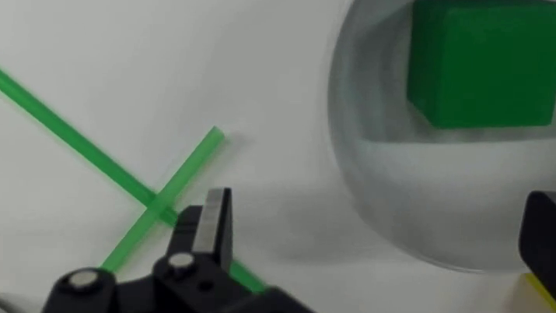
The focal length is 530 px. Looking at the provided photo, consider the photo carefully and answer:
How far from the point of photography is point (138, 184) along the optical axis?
0.292m

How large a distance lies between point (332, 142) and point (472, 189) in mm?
120

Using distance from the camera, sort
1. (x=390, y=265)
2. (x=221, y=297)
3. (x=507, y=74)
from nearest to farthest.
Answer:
(x=221, y=297), (x=507, y=74), (x=390, y=265)

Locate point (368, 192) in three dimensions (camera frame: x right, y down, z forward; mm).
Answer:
(40, 16, 238)

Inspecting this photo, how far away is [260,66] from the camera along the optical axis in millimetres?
275

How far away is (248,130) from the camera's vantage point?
11.28 inches

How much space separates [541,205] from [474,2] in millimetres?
109

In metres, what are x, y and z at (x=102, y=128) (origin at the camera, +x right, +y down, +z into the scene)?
(-0.094, -0.015, 0.283)

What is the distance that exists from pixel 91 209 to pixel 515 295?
25.6 centimetres

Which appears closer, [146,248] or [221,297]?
[221,297]

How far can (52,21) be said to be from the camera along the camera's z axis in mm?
265

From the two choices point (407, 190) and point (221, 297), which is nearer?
point (221, 297)

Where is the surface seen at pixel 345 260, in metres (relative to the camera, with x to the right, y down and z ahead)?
(0.040, 0.061, 0.314)

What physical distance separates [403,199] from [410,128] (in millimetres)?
39

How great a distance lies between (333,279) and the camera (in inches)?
12.54

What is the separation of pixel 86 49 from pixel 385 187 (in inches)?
6.56

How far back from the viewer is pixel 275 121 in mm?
286

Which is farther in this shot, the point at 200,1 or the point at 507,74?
the point at 200,1

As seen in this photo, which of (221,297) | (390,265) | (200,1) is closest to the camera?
(221,297)

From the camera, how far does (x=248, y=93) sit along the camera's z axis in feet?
0.919

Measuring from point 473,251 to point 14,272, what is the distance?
25.3 cm

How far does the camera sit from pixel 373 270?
31.7 cm

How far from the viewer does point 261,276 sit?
316 millimetres
